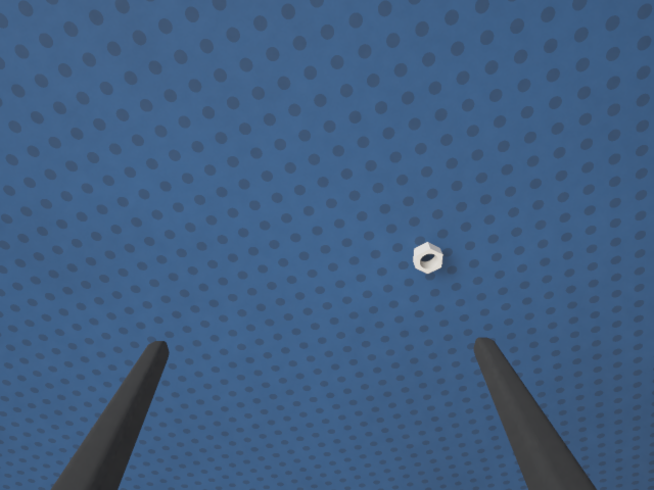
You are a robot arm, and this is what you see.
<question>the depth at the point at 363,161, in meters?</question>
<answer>From where the picture was taken, the point at 363,161 is about 0.14m away.</answer>
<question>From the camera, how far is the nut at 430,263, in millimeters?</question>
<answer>The distance between the lens and the nut at 430,263 is 161mm.</answer>
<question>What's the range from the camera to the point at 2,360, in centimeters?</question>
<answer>The camera is separated from the point at 2,360 by 19cm.</answer>
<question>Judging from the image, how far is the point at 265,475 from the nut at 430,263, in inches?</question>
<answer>Going straight from the point at 265,475 to the nut at 430,263 covers 6in.</answer>
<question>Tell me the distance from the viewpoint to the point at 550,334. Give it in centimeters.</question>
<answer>The z-distance from the camera to the point at 550,334 is 18cm.</answer>
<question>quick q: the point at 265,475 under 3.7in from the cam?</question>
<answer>Nope</answer>
